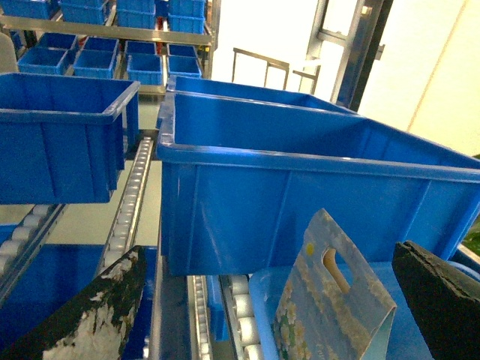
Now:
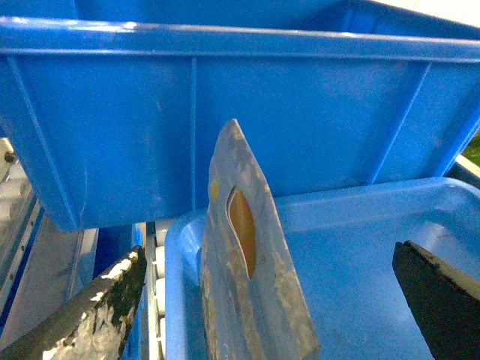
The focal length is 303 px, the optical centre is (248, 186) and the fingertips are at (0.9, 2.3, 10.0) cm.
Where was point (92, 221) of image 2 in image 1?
[200, 270]
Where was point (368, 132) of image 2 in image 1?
[390, 222]
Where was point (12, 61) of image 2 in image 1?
[199, 168]
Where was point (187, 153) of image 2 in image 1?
[273, 229]
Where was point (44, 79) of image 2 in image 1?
[210, 178]
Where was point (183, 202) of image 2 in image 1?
[261, 261]
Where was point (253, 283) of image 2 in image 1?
[349, 294]
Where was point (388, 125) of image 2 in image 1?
[404, 219]
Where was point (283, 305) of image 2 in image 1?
[375, 295]
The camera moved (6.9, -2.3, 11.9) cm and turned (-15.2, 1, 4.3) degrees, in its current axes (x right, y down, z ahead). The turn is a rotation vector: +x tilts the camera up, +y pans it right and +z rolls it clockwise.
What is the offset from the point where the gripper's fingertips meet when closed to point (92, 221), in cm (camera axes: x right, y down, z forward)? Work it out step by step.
Same point in image 1: (200, 270)
Lens distortion: small
Without the rotation = (200, 270) rotated by (15.2, -1, -4.3) degrees = (200, 191)
Disparity in x = 200 - 92 = 108 px
Pixels from centre = 200 - 248 = -48 px
Depth = (focal length * move right - pixels from centre * move ahead) / disparity = (303 * 6.9 - (-48) * 11.9) / 108 = (2090.7 - (-571.2)) / 108 = 2661.9 / 108 = 24.6 cm
Right of the camera = (x - centre x) * depth / focal length = (92 - 248) * 24.6 / 303 = -12.7 cm
Down from the camera = (y - centre y) * depth / focal length = (221 - 186) * 24.6 / 303 = 2.8 cm
Offset = (right, down, depth) - fingertips = (-12.7, 2.8, 24.6) - (0.9, 2.3, 10.0) = (-13.6, 0.5, 14.6) cm
If I closed now, would that point be between the fingertips? no
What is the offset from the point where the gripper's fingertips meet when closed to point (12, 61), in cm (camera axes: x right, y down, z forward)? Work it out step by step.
Same point in image 1: (199, 168)
Lens distortion: small
Without the rotation = (199, 168) rotated by (15.2, -1, -4.3) degrees = (186, 88)
Disparity in x = 186 - 12 = 174 px
Pixels from centre = 186 - 248 = -62 px
Depth = (focal length * move right - pixels from centre * move ahead) / disparity = (303 * 6.9 - (-62) * 11.9) / 174 = (2090.7 - (-737.8)) / 174 = 2828.5 / 174 = 16.3 cm
Right of the camera: about -12.9 cm
Down from the camera: about -6.9 cm
Offset = (right, down, depth) - fingertips = (-12.9, -6.9, 16.3) - (0.9, 2.3, 10.0) = (-13.8, -9.2, 6.3) cm
If I closed now, would that point be between the fingertips? no
